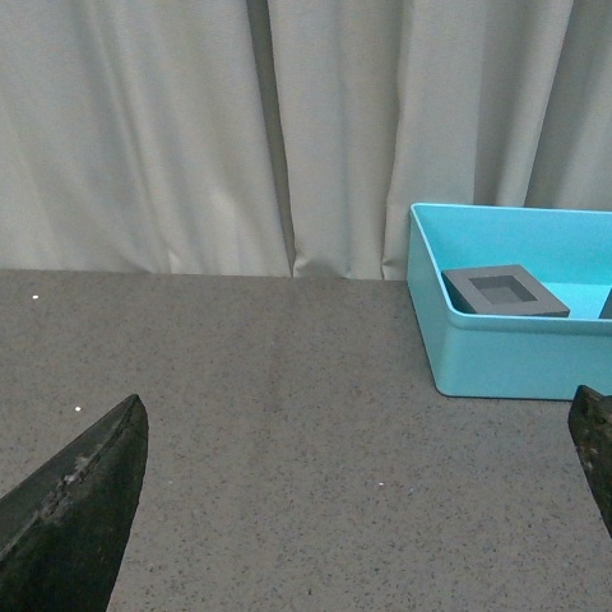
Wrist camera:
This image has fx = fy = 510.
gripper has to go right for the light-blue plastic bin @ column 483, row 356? yes
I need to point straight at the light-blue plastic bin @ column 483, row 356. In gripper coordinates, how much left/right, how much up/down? right by 15.1 centimetres, down by 19.1 centimetres
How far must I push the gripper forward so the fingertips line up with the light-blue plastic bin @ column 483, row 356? about 29.3 centimetres
